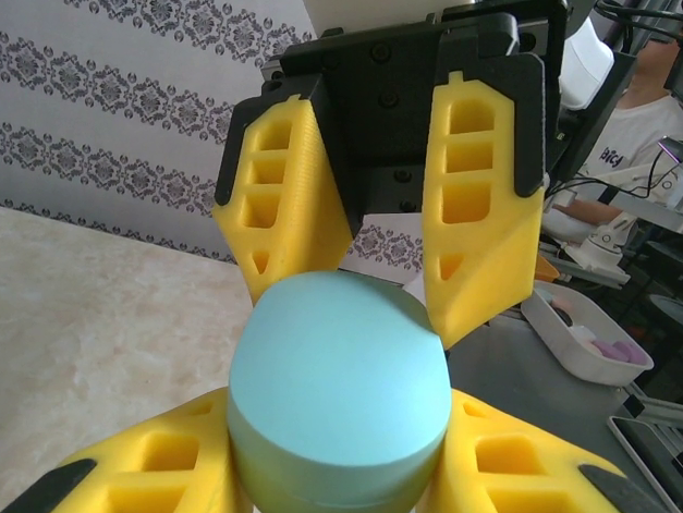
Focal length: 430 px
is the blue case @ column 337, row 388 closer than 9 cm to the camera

Yes.

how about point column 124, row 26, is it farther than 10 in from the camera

Yes.

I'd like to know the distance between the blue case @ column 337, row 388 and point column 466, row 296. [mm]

39 mm

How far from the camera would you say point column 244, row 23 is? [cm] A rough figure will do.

It's about 62 cm away.

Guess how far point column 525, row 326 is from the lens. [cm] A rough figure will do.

The depth is 88 cm.

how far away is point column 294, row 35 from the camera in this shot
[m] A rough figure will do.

It's 0.63 m away.

